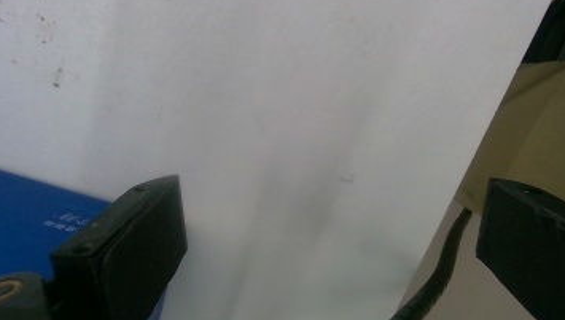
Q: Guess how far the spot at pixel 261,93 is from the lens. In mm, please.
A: 182 mm
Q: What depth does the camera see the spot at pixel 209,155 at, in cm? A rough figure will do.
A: 19 cm
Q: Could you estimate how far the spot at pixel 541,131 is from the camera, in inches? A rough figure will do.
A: 12 in
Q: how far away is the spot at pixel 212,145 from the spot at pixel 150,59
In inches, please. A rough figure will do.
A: 2 in
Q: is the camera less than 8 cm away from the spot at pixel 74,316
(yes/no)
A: yes
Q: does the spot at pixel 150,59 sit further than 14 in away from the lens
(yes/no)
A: no
